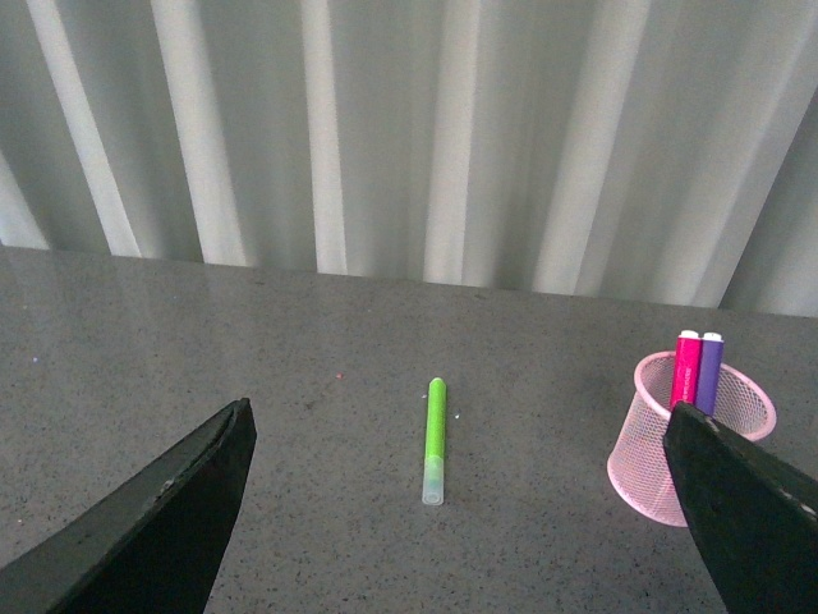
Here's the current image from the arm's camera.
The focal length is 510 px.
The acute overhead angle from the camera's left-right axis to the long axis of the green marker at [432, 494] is 86°.
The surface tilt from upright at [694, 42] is 7°.
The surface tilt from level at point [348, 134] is 90°.
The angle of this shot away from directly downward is 59°.
